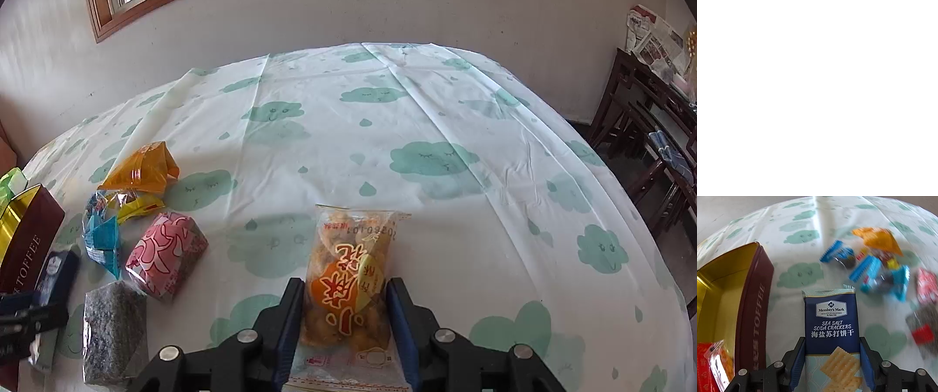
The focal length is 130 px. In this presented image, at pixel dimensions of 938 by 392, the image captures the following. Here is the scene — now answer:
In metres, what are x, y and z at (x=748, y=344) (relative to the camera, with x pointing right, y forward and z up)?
(-0.065, 0.096, -0.044)

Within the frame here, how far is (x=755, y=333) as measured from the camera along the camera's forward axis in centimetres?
11.2

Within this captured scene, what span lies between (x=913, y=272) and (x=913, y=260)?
3.2 cm

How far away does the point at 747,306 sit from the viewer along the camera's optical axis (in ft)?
0.350

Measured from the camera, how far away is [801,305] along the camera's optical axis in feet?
0.481

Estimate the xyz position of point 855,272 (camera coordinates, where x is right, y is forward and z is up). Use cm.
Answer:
(4.5, 14.3, 2.6)

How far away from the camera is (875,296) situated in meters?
0.140

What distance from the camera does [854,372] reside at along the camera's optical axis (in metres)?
0.088

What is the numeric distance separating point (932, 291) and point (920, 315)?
0.047m

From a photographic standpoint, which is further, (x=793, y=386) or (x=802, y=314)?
(x=802, y=314)

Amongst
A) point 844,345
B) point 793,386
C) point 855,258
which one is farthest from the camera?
point 855,258

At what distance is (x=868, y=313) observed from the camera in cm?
13.1

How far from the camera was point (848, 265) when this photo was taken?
0.147 m

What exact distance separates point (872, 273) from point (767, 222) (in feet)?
0.967

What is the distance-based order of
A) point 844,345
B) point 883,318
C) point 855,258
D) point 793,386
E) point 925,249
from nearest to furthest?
point 793,386 < point 844,345 < point 883,318 < point 855,258 < point 925,249

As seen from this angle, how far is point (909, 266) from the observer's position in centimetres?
15.7

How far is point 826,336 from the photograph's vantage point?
109 millimetres

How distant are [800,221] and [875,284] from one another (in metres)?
0.220

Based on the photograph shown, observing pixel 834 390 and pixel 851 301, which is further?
pixel 851 301

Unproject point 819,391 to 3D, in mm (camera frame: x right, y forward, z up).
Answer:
(0, 85, -83)

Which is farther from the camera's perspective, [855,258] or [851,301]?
[855,258]

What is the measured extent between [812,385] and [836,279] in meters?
0.123

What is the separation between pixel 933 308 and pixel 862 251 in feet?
0.376
